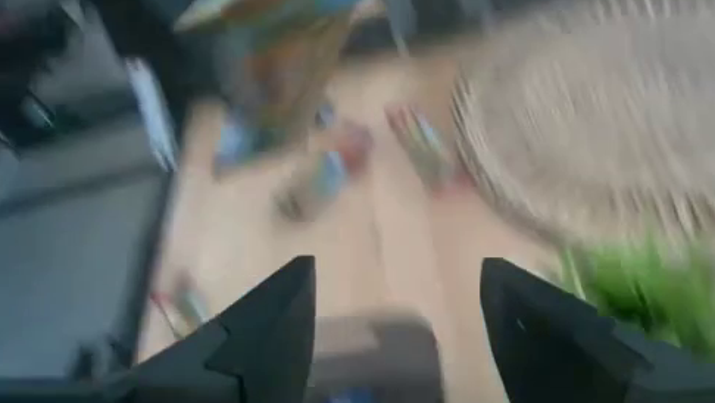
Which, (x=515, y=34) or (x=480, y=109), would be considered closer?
(x=480, y=109)

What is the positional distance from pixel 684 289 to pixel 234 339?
0.677 feet

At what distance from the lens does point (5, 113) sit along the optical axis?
2.143ft

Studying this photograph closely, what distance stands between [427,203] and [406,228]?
33mm

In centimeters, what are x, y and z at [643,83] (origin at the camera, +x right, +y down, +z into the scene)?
(27.5, -11.4, 45.0)

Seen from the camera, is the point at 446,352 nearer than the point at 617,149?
Yes

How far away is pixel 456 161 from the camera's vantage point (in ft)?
1.517

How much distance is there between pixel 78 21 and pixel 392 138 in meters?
0.354

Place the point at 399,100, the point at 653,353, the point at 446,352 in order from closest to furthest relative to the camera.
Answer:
the point at 653,353
the point at 446,352
the point at 399,100

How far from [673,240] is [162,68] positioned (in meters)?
0.585

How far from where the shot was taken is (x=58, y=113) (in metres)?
0.719

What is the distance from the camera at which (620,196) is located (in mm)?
383

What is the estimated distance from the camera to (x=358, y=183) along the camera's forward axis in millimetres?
480

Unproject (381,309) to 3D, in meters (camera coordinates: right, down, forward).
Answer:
(0.020, 0.087, 0.383)

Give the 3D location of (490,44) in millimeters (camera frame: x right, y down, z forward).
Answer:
(157, -185, 555)

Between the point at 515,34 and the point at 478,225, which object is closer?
the point at 478,225

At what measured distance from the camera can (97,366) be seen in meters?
0.390

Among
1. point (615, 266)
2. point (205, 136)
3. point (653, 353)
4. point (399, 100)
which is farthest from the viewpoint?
point (205, 136)

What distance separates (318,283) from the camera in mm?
416

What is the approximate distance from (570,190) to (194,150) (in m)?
0.434

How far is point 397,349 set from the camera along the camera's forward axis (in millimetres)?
316

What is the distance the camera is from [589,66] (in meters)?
0.484

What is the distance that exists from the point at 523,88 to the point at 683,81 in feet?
0.471
